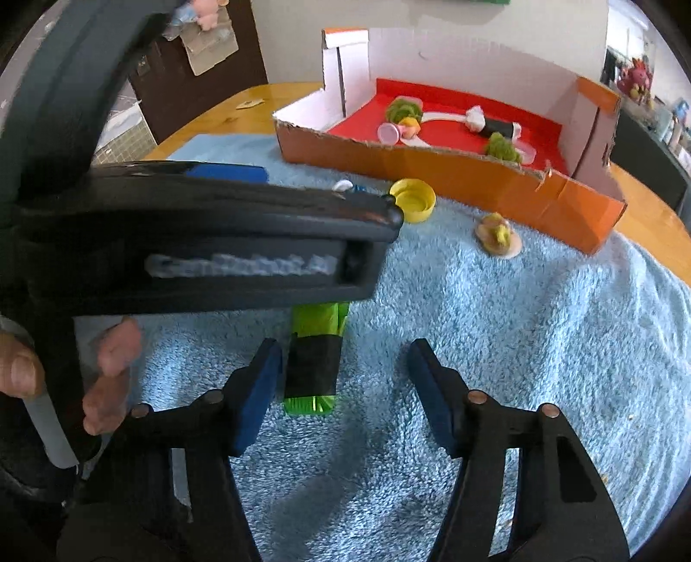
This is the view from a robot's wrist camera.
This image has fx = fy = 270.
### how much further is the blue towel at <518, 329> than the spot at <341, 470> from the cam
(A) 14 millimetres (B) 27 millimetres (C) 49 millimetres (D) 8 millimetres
B

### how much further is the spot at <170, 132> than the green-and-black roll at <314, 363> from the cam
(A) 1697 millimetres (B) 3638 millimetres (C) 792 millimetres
C

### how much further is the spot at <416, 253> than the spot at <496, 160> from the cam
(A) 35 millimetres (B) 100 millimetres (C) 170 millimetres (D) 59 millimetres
A

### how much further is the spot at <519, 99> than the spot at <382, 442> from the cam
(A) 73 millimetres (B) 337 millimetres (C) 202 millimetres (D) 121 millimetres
D

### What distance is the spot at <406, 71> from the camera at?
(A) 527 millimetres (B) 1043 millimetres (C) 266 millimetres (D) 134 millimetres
C

